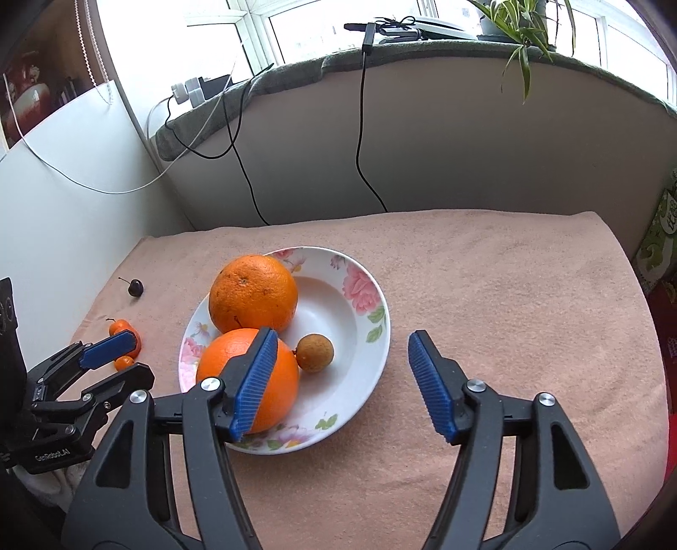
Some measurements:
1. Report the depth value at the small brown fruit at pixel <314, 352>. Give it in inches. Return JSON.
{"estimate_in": 6.4}
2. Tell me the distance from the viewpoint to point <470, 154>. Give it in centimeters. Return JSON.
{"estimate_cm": 33.2}
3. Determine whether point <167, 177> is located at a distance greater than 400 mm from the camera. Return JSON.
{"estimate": true}
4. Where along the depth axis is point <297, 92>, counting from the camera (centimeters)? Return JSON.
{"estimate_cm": 32.3}
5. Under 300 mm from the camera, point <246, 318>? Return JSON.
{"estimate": true}
